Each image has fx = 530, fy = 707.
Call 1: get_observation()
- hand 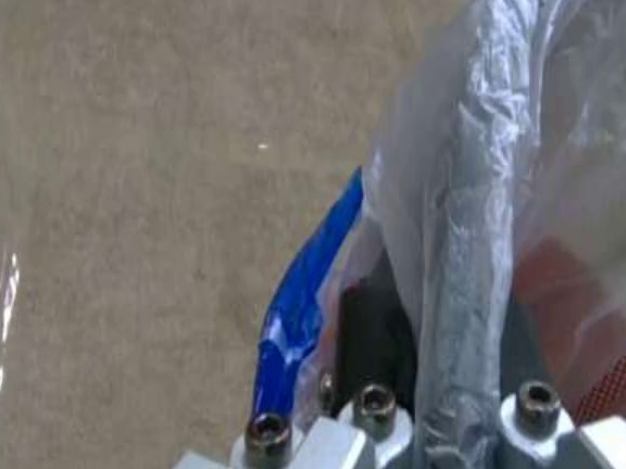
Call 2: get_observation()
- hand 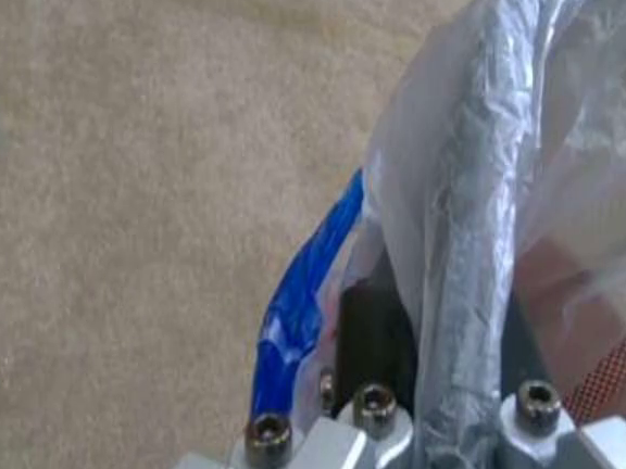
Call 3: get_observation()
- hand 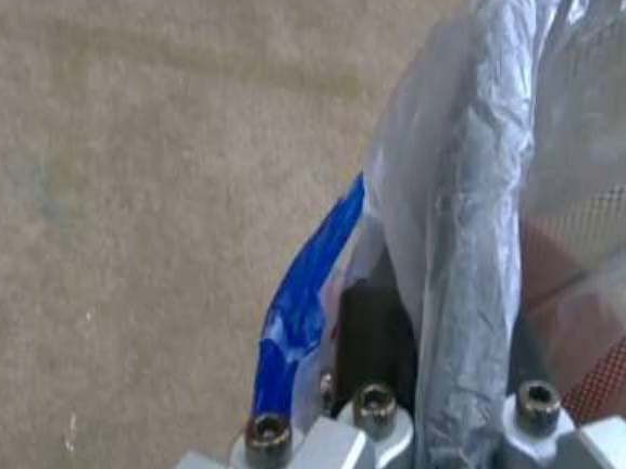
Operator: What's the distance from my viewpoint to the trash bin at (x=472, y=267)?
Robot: 3.9 inches
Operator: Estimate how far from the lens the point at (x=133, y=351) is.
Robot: 20.3 inches
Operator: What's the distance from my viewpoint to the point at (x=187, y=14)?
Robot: 31.1 inches
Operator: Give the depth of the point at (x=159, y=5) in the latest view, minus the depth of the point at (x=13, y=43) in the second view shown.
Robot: 7.1 inches
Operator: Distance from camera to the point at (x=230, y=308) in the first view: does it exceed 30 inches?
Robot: nope
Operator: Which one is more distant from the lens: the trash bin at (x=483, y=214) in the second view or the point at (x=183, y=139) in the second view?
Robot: the point at (x=183, y=139) in the second view
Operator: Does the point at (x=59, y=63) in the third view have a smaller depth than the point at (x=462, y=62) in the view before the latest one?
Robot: nope
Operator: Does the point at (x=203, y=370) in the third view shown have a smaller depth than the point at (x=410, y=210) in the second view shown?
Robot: nope
